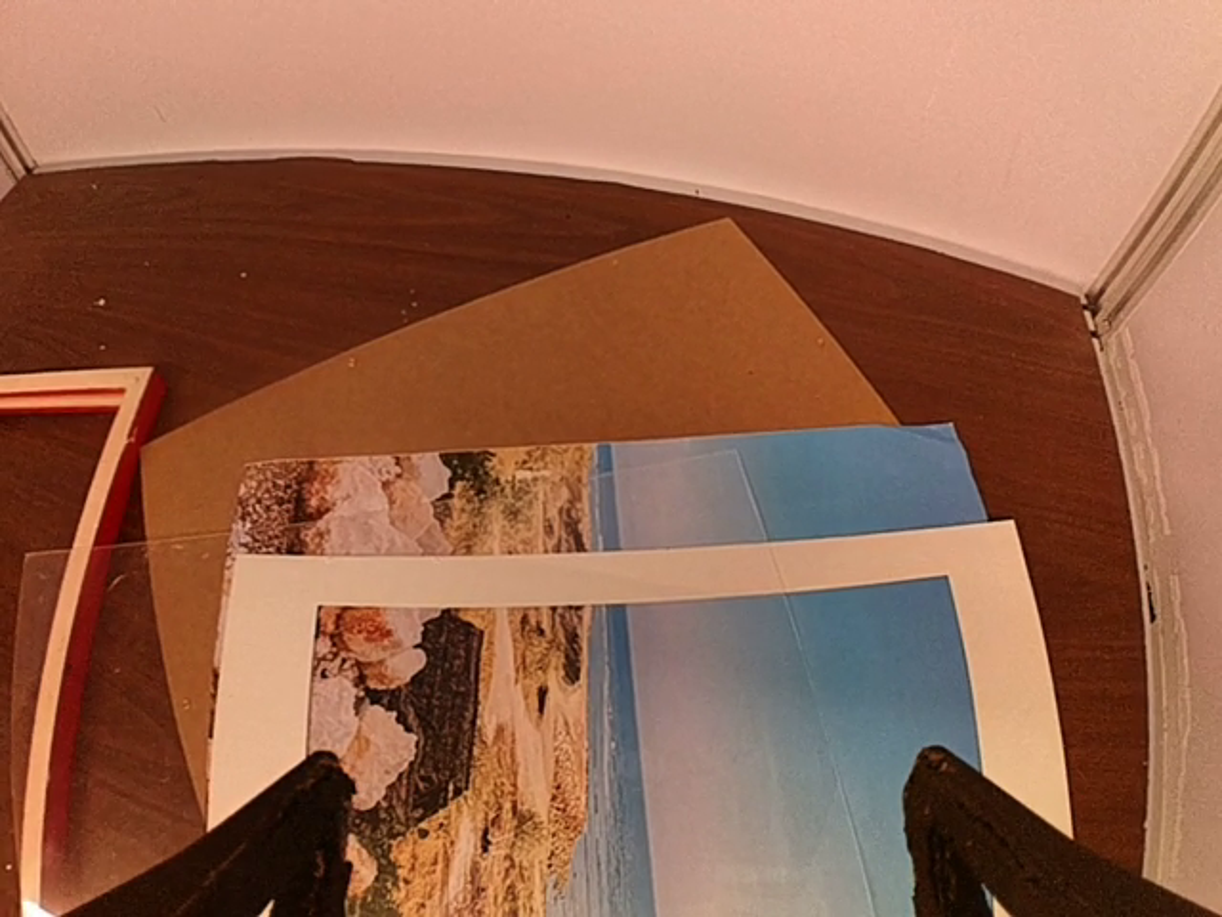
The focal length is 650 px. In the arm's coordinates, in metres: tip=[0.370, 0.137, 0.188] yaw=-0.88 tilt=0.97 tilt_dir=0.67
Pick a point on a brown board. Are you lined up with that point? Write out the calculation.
Brown board: pixel (676, 335)
Where the gripper would land if it went straight down: (621, 810)
Error right in the picture ≈ 0.033 m
Error up in the picture ≈ 0.246 m
Picture right, in the arm's axes = (cos(yaw), sin(yaw)) = (cos(-0.88), sin(-0.88)) = (0.637, -0.771)
Picture up, in the arm's axes = (-sin(yaw), cos(yaw)) = (0.771, 0.637)
Move = error right × picture right + error up × picture up = 0.033 × (0.637, -0.771) + 0.246 × (0.771, 0.637) = (0.211, 0.131) m
New position = tip + move = (0.370, 0.137) + (0.211, 0.131) = (0.581, 0.268) m
Length of the move = √(0.211² + 0.131²) = 0.248 m
Lined up (within 0.02 m)? 0.248 ≥ 0.02, so no
